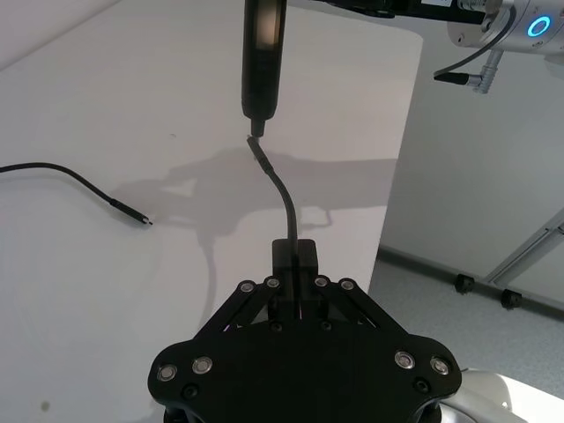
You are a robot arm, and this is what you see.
Ranking the point at 404,243 and the point at 226,127 by depth, the farther comes out as the point at 404,243.
For the point at 162,151 versus the point at 563,153, closer to the camera is the point at 162,151.
The vector from the point at 170,366 to the point at 483,309 has a length of 1250mm.
The distance between the lens and the point at 428,59 is 672mm.
The camera's distance to the point at 483,309 comes out to 1111mm.
